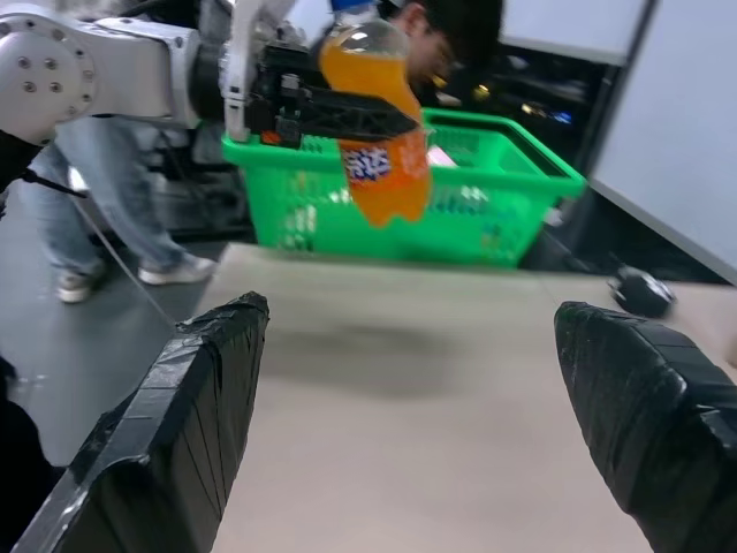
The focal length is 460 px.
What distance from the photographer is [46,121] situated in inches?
10.46

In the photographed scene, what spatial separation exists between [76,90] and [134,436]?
27.8 cm

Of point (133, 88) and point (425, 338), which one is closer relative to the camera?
point (133, 88)

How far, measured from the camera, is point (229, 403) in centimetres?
7.7

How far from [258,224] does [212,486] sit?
507mm

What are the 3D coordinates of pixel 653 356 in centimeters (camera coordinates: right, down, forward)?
(4.4, 1.2, 6.9)

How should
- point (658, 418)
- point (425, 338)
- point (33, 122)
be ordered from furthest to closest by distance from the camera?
point (425, 338)
point (33, 122)
point (658, 418)

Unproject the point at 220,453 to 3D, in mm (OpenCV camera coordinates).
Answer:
(-23, 28, 73)

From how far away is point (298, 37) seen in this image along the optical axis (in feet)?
0.979

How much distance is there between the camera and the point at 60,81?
255 millimetres

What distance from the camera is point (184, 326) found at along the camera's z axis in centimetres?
7.9

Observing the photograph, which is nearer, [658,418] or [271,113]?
[658,418]

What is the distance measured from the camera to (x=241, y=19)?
0.250 m

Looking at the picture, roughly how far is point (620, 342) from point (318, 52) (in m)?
0.267

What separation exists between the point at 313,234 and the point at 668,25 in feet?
2.708

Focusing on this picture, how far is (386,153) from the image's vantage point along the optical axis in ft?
0.983

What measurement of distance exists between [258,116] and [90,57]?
9.9cm

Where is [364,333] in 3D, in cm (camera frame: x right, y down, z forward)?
(0.0, 5.2, 42.8)

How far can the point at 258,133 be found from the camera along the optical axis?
0.277 metres

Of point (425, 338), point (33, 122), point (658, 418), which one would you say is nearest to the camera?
point (658, 418)

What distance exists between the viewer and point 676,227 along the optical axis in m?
0.845

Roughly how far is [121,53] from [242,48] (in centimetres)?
7.3
